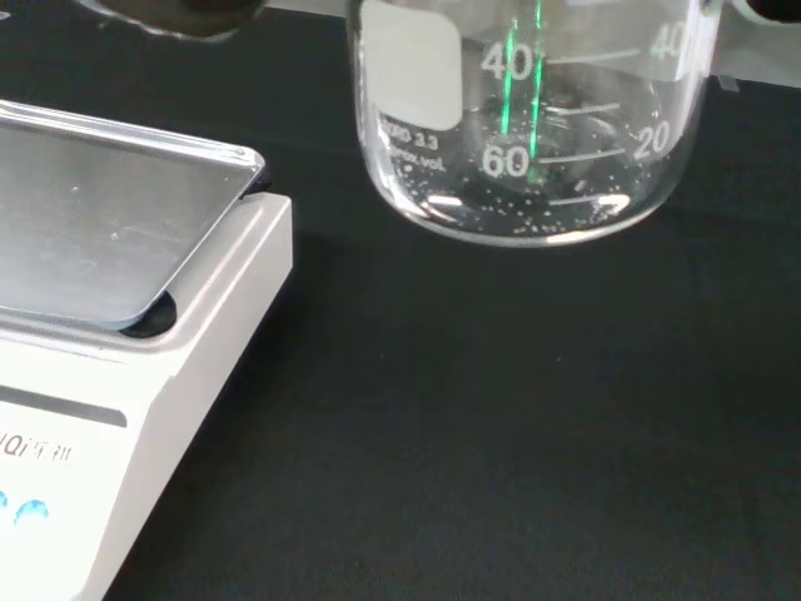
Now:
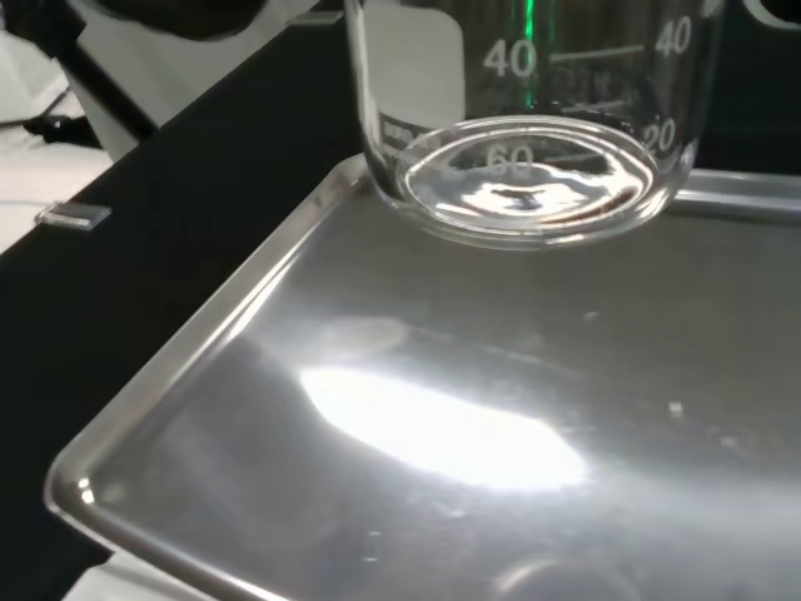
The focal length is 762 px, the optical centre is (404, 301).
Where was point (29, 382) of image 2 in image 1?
out of view
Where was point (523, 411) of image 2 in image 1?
[23, 222]
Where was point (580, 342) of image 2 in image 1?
[67, 198]
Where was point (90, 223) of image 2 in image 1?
out of view
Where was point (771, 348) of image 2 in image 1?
[159, 206]
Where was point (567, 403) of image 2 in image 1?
[48, 221]
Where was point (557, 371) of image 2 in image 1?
[49, 209]
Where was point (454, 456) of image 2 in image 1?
out of view
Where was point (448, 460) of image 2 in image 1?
out of view
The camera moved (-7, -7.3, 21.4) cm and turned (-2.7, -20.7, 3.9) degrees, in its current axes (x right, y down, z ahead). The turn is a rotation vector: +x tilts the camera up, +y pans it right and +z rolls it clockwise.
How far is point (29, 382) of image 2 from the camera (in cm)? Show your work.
Match in image 1: out of view, so can't triangulate
Depth ≈ 33.3 cm
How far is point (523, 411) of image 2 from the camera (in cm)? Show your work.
Match in image 1: (23, 222)
Lens distortion: small
Corrected for the turn = (23, 222) rotated by (2.7, 20.7, -3.9) degrees = (320, 210)
Disparity in x = 320 − 523 = -203 px
Pixels from centre = 320 − 404 = -84 px
Depth = (focal length × move right − pixels from centre × move ahead) ÷ disparity = (762 × (-7) − (-84) × 21.4) ÷ (-203) = (-5334 − (-1797.6)) ÷ (-203) = -3536.4 ÷ (-203) = 17.4 cm
